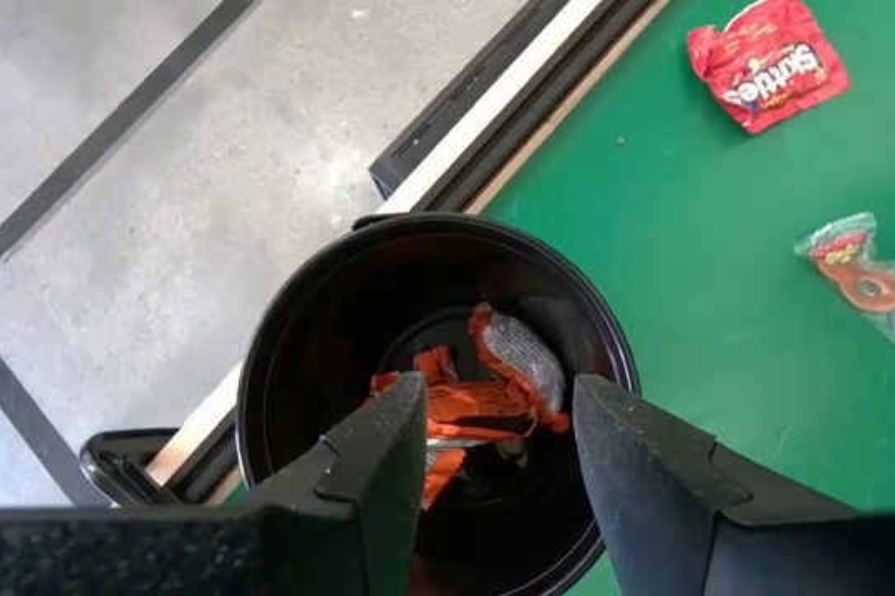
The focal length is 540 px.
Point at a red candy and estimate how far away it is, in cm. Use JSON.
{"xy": [768, 65], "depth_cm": 30.2}
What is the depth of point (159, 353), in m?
1.230
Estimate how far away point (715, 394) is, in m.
0.288
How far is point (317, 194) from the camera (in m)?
1.244
